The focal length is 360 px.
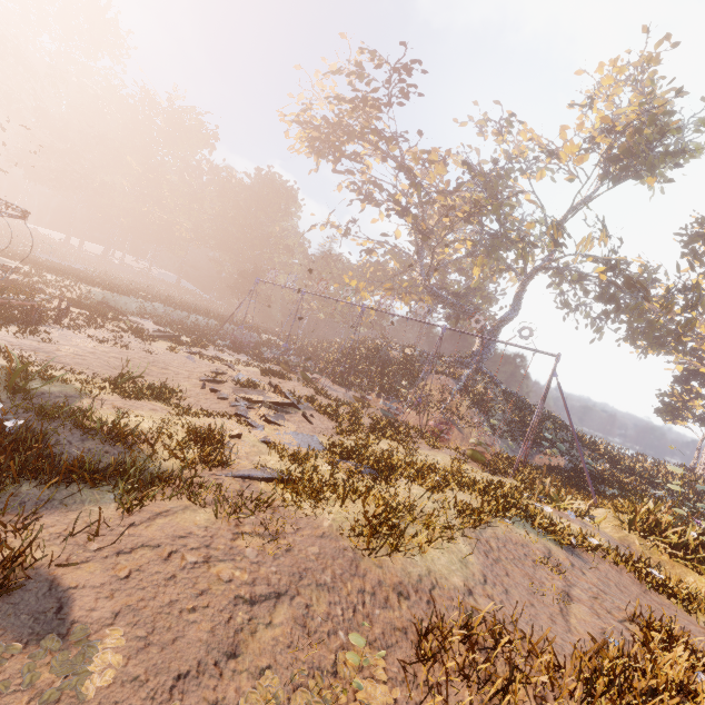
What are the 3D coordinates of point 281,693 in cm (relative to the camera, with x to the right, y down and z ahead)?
(-70, 340, 356)

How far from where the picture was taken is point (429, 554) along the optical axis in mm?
6469

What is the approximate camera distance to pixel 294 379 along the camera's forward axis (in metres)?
24.6

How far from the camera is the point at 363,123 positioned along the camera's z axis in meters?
30.1

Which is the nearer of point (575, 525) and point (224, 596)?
point (224, 596)

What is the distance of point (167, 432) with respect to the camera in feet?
26.9

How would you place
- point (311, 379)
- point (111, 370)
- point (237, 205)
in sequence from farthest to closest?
point (237, 205) > point (311, 379) > point (111, 370)

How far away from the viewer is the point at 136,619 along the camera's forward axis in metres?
3.57

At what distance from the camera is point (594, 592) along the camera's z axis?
7.31 metres

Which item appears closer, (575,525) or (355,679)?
(355,679)

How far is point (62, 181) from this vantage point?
180ft

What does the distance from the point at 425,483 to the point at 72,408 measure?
28.1 feet

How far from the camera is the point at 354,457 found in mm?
10878

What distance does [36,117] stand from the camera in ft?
176

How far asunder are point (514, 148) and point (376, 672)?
1573 inches

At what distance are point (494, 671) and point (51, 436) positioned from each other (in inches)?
306

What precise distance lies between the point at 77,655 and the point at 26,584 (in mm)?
853

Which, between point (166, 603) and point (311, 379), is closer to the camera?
point (166, 603)

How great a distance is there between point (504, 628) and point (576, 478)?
65.9 feet

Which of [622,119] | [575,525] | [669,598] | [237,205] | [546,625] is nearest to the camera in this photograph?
[546,625]

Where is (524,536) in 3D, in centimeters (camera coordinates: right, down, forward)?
(416, 445, 861)

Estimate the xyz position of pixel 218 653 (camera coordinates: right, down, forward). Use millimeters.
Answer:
(-1340, 3010, 3578)

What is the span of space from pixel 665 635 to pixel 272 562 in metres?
7.09
